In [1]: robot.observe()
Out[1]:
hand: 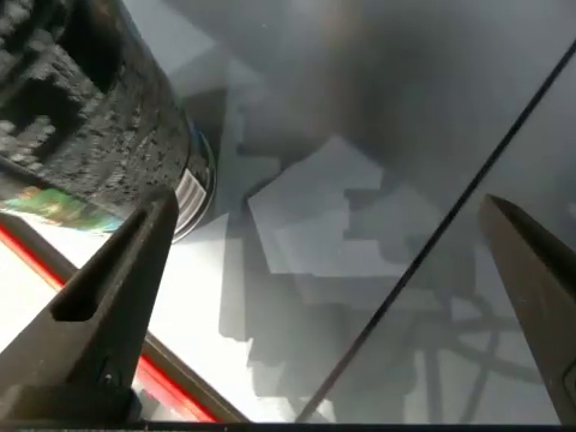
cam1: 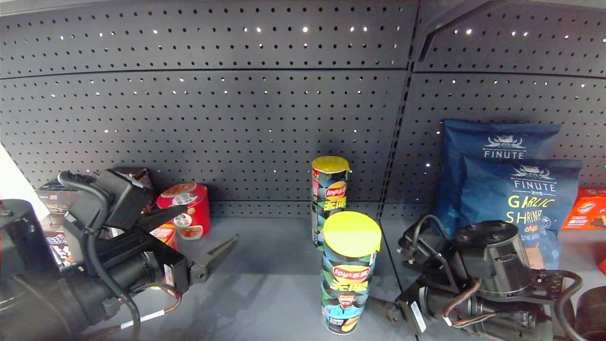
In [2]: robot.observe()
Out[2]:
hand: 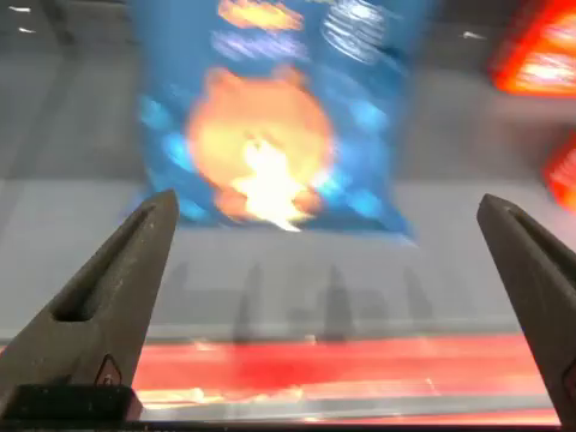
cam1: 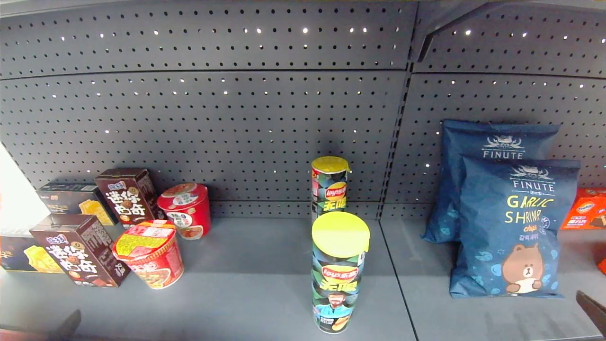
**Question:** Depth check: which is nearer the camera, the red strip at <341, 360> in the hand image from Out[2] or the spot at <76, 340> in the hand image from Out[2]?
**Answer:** spot at <76, 340> in the hand image from Out[2]

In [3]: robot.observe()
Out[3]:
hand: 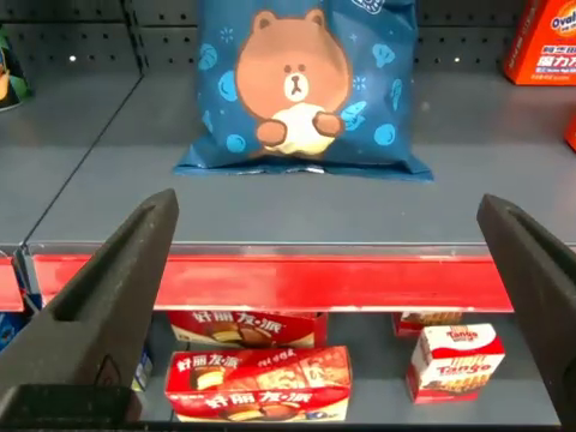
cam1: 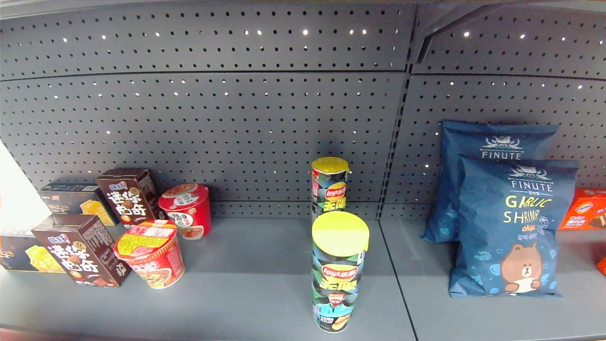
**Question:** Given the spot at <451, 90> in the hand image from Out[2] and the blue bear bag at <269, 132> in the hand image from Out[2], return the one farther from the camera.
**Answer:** spot at <451, 90> in the hand image from Out[2]

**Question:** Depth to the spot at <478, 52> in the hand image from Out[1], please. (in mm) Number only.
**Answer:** 219

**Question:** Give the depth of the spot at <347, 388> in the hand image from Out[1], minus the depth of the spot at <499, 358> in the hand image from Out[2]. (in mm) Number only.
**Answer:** -85

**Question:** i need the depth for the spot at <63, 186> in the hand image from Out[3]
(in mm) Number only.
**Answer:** 324

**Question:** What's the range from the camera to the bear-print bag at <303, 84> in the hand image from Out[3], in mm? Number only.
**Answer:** 281

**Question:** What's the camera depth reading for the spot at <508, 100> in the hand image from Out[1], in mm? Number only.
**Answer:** 211

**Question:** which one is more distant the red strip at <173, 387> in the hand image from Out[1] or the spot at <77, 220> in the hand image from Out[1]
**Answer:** red strip at <173, 387> in the hand image from Out[1]

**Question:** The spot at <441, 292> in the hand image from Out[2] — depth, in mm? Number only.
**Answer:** 277

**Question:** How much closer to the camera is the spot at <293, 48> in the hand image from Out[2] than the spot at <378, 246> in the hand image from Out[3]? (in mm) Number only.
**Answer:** 49

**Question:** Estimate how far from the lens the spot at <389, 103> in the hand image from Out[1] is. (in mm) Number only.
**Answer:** 209

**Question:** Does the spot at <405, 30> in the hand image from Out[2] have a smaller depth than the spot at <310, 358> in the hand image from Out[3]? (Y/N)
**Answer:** Y

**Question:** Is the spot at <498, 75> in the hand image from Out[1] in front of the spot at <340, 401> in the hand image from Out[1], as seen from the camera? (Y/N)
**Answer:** N

